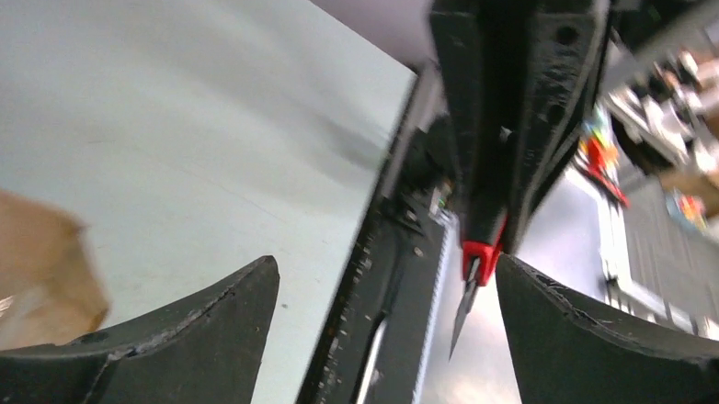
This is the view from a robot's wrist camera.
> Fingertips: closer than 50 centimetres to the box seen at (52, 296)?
Yes.
